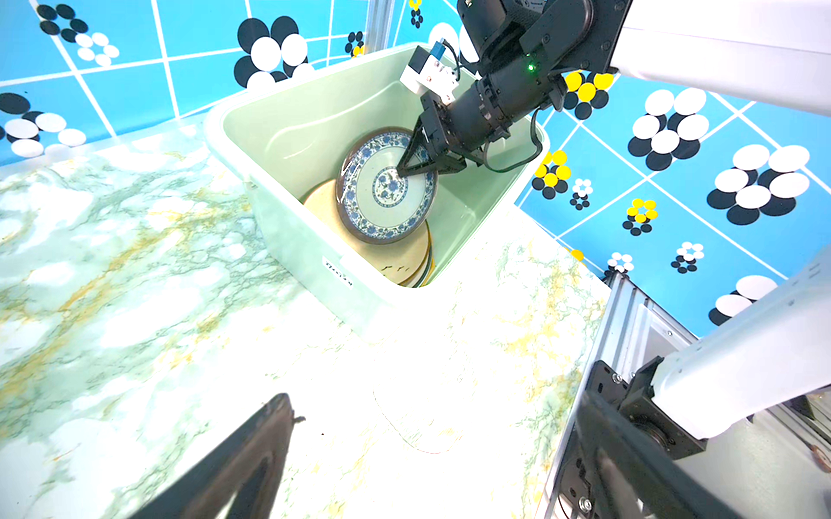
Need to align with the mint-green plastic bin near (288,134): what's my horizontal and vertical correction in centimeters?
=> Correction is 15.8 cm to the left and 4.2 cm up.
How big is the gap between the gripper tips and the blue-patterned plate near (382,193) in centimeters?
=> Looks like 31.7 cm.
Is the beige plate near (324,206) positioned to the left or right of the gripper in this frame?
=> Left, that's it.
